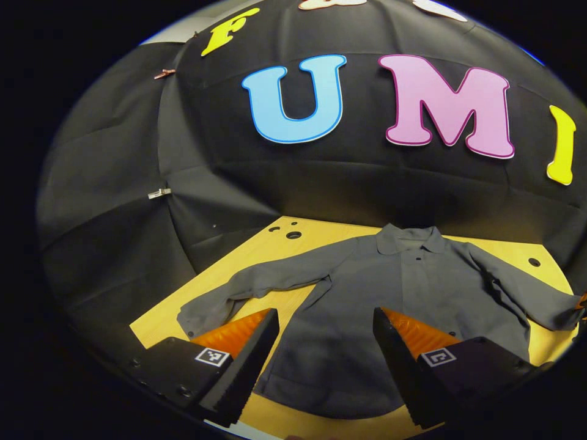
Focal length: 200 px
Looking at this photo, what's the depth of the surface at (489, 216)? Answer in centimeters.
36.6 cm
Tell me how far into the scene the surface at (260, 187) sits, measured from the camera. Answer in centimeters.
73.1 cm
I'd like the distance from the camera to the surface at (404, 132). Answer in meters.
0.373 m
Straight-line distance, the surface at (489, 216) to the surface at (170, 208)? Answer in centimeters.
117.6 cm
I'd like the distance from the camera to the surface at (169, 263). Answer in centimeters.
72.5 cm
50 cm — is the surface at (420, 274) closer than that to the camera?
yes
